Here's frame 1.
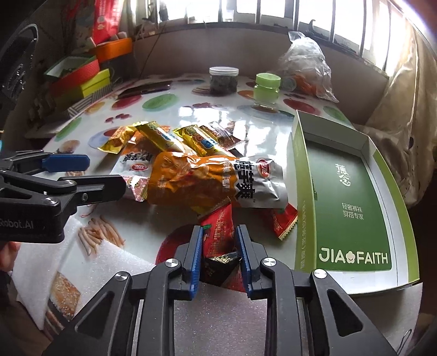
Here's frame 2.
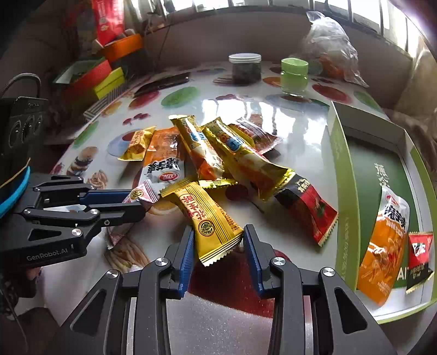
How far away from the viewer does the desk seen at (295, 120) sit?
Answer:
0.205 m
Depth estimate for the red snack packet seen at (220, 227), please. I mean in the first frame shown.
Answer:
0.111 m
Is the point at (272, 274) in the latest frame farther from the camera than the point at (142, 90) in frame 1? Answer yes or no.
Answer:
no
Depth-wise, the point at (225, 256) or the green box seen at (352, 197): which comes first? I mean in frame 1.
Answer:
the point at (225, 256)
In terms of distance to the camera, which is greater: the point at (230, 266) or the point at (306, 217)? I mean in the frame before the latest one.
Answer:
the point at (306, 217)
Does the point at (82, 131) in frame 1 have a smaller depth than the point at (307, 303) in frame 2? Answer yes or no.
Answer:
no
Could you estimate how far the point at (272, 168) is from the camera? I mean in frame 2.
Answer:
0.134 m
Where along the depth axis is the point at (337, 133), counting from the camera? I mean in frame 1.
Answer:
0.215 m
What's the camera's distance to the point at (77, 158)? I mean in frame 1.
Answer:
0.132 m
